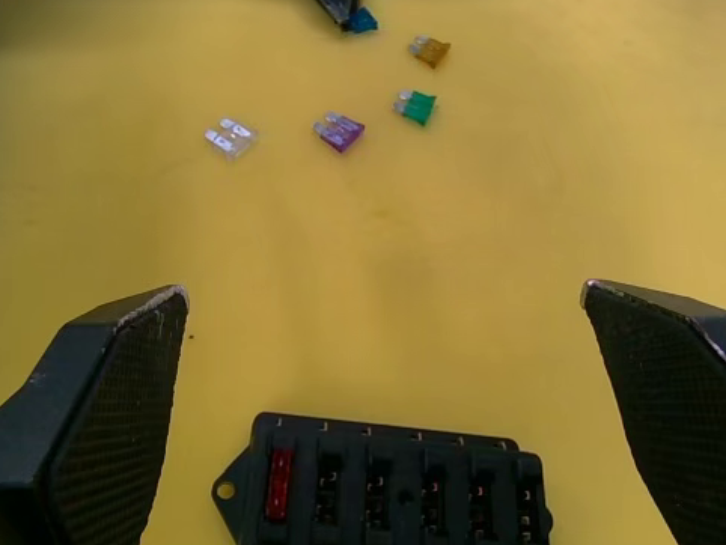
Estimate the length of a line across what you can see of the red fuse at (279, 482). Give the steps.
Actual size ≈ 2.0 cm
Endpoints: (275, 522), (283, 448)
Size in pixels = √((283 − 275)² + (522 − 448)²) = 74 px
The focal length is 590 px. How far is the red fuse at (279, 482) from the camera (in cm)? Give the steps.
Distance = focal length × actual size ÷ size in pixels = 590 × 2.0 ÷ 74 = 15.9 cm
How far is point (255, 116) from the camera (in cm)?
26.6
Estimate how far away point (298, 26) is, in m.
0.297
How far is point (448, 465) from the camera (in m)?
0.175
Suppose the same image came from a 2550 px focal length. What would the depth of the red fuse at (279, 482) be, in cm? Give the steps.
Distance = focal length × actual size ÷ size in pixels = 2550 × 2.0 ÷ 74 = 68.9 cm
